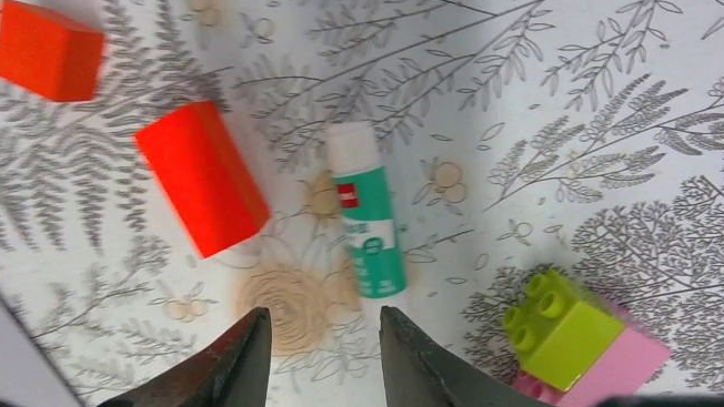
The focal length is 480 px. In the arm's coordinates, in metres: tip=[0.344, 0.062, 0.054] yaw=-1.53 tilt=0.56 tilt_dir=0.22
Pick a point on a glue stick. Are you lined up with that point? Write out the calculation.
Glue stick: pixel (368, 225)
Going straight down, the gripper lands at: (339, 264)
Offset right in the image ≈ 0.012 m
Offset up in the image ≈ 0.022 m
Image right, in the arm's axes = (cos(yaw), sin(yaw)) = (cos(-1.53), sin(-1.53)) = (0.041, -0.999)
Image up, in the arm's axes = (-sin(yaw), cos(yaw)) = (0.999, 0.041)
Move = offset right * image right + offset up * image up = 0.012 * (0.041, -0.999) + 0.022 * (0.999, 0.041) = (0.022, -0.011) m
New position = tip + move = (0.344, 0.062) + (0.022, -0.011) = (0.366, 0.051) m
Length of the move = sqrt(0.022^2 + (-0.011)^2) = 0.025 m
Lined up (within 0.02 m)? 0.025 >= 0.02, so no
